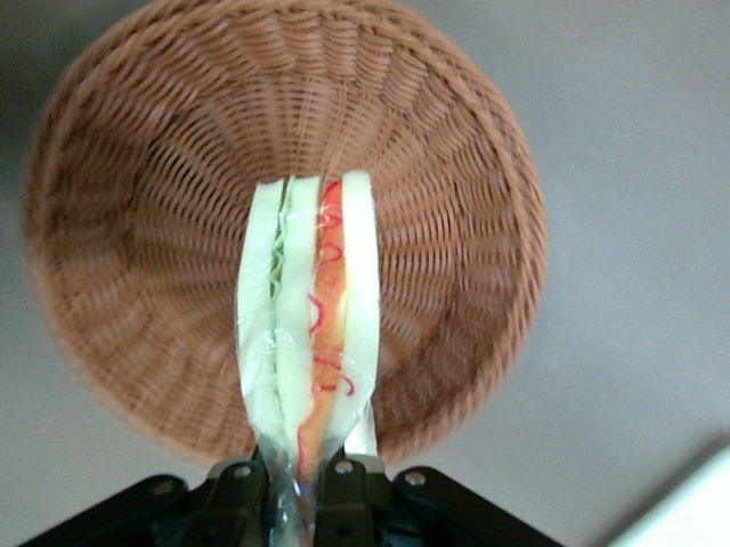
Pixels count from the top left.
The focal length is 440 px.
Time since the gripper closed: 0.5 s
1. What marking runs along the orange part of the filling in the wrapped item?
It has thin, squiggly red lines on it.
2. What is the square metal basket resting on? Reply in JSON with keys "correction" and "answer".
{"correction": "The basket is round and woven, not square and metal.", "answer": "a plain grey surface"}
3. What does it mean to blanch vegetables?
Boil them briefly, then cool them in ice water.
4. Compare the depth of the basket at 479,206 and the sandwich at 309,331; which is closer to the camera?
The sandwich.
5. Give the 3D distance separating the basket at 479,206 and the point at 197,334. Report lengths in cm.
20.5 cm
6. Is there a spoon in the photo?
No, there isn't.
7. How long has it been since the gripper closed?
It has been 0.5 s since the gripper closed.
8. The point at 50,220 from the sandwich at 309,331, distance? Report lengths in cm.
I'd say 19.9 cm.
